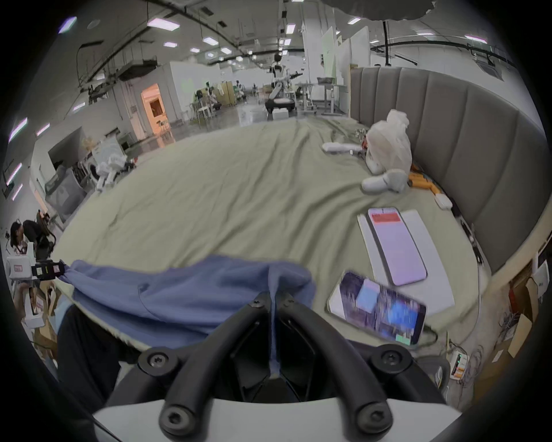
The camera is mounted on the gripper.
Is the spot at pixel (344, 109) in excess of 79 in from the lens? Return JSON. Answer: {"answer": true}
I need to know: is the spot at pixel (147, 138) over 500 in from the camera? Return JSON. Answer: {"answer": false}
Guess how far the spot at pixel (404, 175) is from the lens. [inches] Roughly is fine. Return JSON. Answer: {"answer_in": 13}
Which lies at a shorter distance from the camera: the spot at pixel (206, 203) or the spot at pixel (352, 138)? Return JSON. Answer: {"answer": "spot at pixel (206, 203)"}
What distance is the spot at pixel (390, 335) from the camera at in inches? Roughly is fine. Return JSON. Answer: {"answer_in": 6}
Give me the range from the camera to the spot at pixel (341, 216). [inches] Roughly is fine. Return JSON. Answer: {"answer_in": 12}
